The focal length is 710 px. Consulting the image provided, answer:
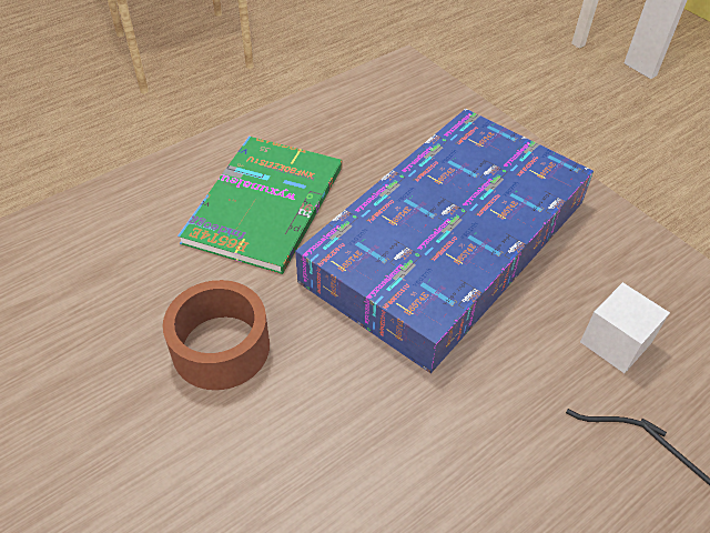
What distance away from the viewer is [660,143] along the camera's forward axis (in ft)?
7.512

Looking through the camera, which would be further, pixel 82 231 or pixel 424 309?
pixel 82 231

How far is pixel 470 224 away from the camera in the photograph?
75.4 centimetres

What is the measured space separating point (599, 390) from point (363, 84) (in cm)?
54.2

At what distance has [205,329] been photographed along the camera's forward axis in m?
0.726

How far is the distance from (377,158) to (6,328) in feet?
1.545

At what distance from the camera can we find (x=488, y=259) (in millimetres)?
723

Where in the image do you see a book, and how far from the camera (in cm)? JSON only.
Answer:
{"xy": [262, 204], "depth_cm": 82.5}

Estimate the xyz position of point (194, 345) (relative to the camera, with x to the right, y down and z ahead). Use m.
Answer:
(-0.162, 0.080, 0.713)

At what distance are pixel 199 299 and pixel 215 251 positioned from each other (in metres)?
0.101

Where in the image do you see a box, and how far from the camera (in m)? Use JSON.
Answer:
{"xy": [443, 235], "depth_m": 0.743}

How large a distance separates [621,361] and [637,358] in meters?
0.023

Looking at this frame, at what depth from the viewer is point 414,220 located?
2.483ft

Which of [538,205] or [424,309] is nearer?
[424,309]

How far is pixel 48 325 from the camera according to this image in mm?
726

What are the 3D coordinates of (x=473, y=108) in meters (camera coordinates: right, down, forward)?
(0.163, -0.218, 0.971)

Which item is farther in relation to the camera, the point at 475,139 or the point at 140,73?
the point at 140,73

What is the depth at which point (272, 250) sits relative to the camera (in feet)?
2.557

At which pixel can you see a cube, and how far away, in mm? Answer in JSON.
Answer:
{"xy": [624, 327], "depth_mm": 672}

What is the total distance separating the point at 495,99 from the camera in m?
2.429
